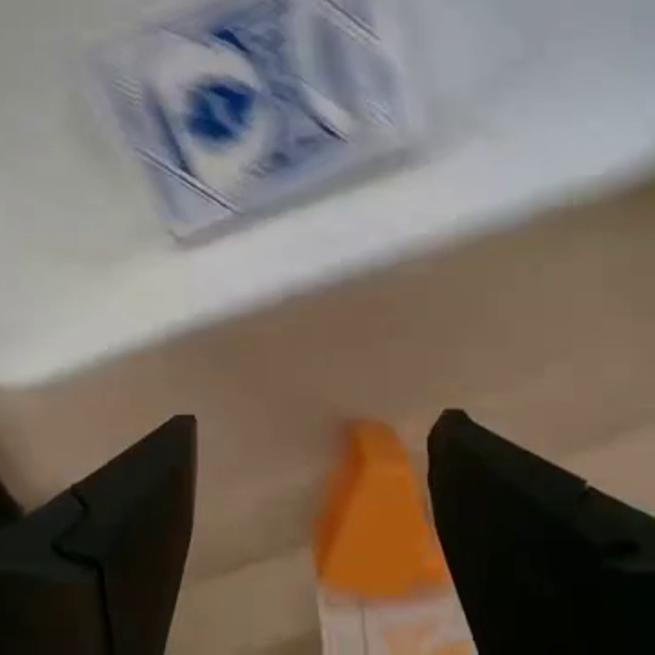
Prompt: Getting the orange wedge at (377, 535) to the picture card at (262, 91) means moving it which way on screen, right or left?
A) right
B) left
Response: B)

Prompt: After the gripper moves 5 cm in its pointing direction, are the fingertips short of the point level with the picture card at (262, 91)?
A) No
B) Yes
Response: B)

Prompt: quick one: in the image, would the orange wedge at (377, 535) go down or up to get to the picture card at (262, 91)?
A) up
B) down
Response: A)

